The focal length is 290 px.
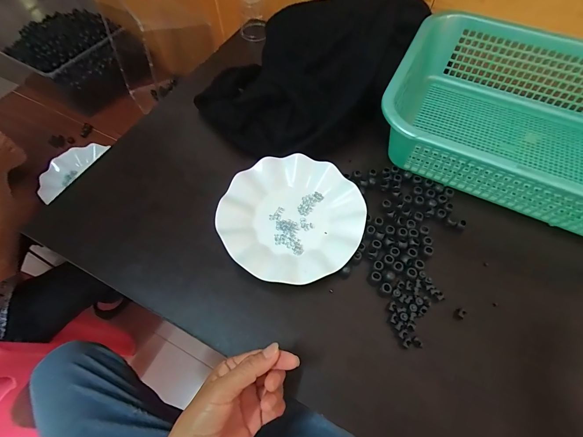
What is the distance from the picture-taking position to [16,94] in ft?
2.80

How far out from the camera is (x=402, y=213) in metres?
0.39

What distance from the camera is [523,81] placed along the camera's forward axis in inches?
18.81

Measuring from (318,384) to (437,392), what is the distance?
128 millimetres

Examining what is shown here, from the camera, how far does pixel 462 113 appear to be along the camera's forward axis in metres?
0.49

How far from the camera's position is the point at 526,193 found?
356 millimetres

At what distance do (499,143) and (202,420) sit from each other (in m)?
0.54

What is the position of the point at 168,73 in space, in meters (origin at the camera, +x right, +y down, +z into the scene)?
(-0.380, -0.449, 0.892)

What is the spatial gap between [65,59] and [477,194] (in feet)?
3.35

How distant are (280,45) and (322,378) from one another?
468 mm

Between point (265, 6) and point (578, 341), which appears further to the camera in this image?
point (265, 6)

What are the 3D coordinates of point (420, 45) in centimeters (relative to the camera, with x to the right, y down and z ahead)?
(19.1, -25.6, 42.6)

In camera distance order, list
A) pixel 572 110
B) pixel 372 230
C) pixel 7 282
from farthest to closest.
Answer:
pixel 7 282 > pixel 572 110 > pixel 372 230

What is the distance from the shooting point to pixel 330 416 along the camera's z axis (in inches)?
11.69

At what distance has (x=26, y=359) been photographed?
609 millimetres

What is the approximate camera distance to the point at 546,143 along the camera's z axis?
0.45 m

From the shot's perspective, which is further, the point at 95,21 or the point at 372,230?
the point at 95,21

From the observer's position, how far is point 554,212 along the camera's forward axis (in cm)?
36.1

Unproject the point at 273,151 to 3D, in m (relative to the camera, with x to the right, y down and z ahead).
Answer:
(-0.027, -0.098, 0.425)

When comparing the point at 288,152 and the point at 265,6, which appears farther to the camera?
the point at 265,6

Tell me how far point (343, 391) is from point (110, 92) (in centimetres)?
94.0

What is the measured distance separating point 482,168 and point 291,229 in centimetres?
24.7

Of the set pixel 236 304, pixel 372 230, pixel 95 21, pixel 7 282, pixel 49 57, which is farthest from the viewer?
pixel 95 21
